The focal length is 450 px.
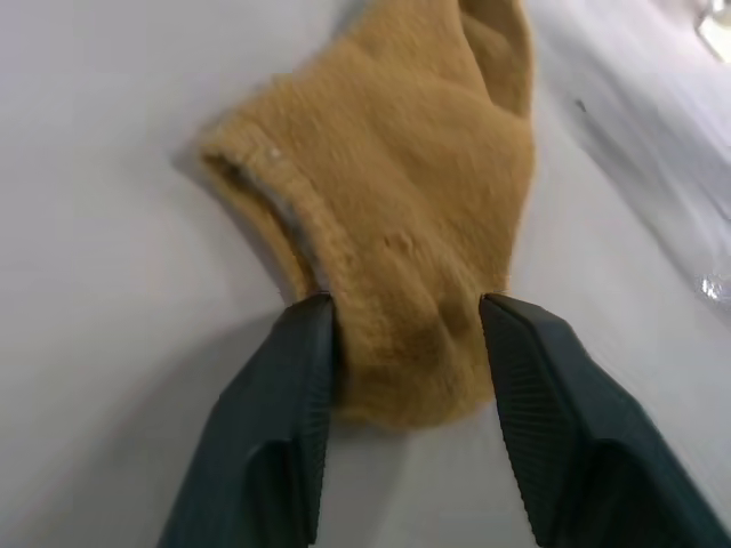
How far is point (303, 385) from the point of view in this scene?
2.83 inches

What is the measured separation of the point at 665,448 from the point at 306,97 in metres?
0.104

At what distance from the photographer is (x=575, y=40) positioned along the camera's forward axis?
0.798 ft

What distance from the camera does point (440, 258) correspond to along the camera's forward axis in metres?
0.111

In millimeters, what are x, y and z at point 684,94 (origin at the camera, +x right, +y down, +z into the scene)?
(214, -123, 301)

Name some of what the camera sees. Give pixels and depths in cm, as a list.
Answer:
- pale tabletop [103,228]: 8.5 cm

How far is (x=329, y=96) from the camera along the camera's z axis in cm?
12.0

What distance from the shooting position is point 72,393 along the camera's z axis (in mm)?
72

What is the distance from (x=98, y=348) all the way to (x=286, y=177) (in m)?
0.050

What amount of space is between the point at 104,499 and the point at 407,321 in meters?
0.062

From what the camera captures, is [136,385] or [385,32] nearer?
[136,385]

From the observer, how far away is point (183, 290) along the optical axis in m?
0.088

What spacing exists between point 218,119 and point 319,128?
0.077ft

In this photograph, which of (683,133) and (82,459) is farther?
(683,133)

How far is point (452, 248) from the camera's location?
0.388ft

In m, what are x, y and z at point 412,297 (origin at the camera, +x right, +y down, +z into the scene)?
(0.010, 0.005, 0.100)

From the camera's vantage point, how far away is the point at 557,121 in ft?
0.649

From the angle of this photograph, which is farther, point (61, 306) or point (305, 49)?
point (305, 49)
